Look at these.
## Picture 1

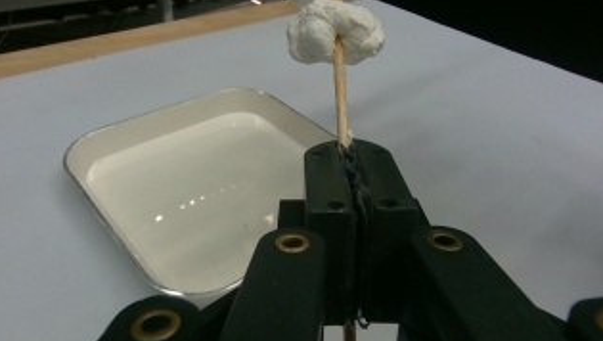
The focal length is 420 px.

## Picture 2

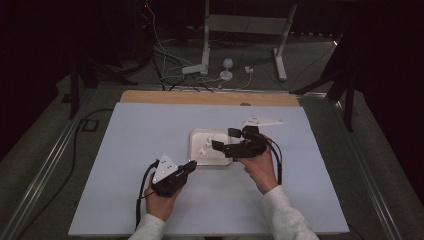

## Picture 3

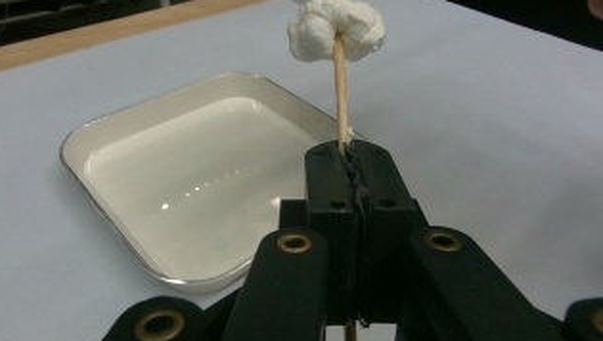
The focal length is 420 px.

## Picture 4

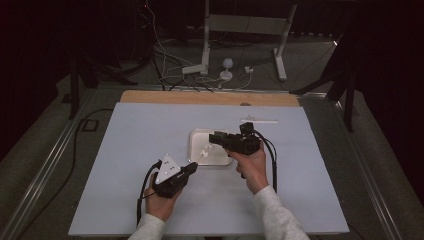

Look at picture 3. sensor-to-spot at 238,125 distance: 30 cm
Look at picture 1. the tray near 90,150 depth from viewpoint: 26 cm
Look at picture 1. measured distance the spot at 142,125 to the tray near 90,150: 4 cm
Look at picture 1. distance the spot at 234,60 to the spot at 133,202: 21 cm
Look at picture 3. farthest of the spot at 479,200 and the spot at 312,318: the spot at 479,200
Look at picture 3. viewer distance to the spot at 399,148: 29 cm
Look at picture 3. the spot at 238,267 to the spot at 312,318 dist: 14 cm
